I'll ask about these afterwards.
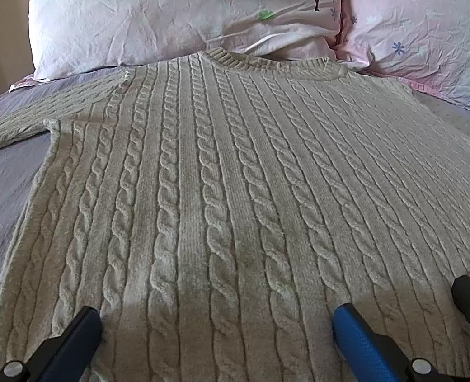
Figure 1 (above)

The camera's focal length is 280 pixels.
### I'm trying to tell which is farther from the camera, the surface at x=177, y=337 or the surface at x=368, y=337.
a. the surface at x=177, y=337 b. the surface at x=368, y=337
a.

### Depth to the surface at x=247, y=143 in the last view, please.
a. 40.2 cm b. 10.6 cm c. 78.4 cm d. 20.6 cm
d.

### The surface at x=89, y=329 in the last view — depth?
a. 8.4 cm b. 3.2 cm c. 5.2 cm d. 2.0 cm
a.

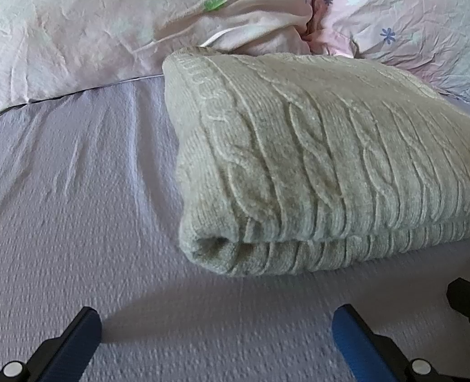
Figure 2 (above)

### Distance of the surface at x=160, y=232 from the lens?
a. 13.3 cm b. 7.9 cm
a.

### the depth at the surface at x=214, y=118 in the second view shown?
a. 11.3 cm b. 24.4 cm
a.

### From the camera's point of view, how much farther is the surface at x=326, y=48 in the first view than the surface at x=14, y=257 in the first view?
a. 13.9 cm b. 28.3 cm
b.

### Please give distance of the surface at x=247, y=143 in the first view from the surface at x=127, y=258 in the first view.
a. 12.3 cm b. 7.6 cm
a.

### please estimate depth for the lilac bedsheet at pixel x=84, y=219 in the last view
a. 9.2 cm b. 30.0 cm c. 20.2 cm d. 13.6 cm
d.

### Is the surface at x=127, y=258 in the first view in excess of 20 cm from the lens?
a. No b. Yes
a.

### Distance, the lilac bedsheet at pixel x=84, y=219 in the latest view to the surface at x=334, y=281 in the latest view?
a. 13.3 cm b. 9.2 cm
a.

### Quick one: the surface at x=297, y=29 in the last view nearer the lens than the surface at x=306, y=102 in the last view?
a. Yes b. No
b.

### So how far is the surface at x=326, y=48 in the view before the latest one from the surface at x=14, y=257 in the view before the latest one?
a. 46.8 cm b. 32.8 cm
a.

